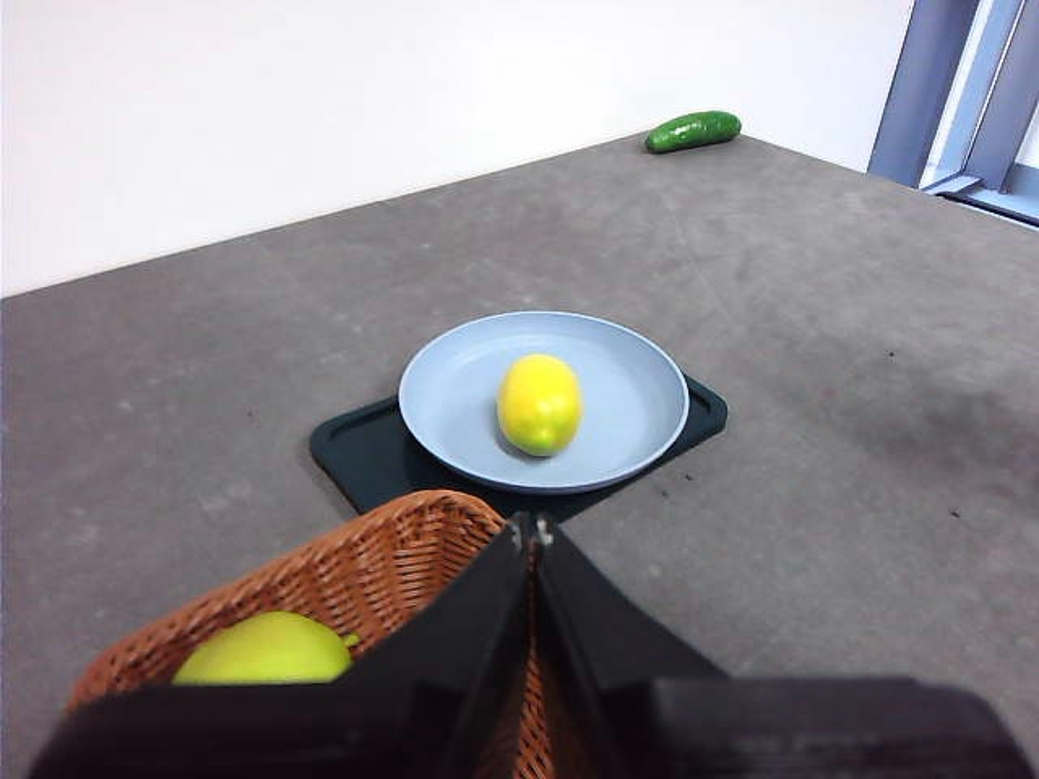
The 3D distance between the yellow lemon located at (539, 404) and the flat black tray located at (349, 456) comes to 5 in.
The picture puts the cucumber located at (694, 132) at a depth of 41 in.
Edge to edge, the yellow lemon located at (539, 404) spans 2 in.
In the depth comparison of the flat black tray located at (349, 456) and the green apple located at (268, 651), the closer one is the green apple.
